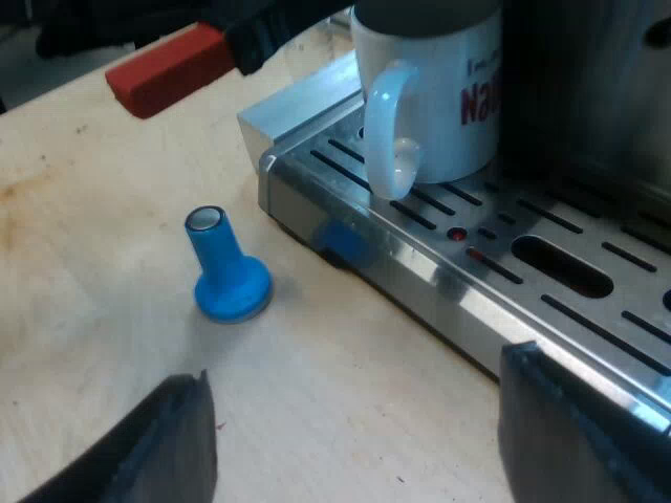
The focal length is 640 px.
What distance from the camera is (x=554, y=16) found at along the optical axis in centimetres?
33.5

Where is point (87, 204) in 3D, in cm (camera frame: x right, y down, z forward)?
(-20.8, -4.7, 52.0)

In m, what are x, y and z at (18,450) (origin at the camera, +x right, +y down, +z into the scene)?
(-0.185, 0.106, 0.365)

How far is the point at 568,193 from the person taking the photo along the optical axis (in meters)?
0.36

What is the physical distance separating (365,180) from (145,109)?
175 mm

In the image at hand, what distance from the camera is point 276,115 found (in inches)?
18.65

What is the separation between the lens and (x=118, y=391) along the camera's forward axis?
38.3 cm

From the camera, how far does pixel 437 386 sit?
0.35 meters

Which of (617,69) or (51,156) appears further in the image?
(51,156)

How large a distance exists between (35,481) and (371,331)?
0.664 ft

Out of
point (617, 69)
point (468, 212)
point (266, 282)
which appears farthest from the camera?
point (266, 282)

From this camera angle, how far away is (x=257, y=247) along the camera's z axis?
1.488ft

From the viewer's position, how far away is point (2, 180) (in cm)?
56.3

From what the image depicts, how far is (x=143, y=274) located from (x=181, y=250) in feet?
0.10

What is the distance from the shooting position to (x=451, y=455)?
324 millimetres

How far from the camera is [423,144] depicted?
36.3cm

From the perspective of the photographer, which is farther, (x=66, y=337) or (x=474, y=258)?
(x=66, y=337)

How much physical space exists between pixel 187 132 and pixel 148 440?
519 millimetres

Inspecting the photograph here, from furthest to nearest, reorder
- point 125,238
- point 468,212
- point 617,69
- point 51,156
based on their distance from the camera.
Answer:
point 51,156 → point 125,238 → point 468,212 → point 617,69

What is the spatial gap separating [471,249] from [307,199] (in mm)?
113

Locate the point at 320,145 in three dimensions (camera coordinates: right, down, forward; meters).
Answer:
(-0.017, -0.079, 0.430)

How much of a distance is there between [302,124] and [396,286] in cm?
16.2
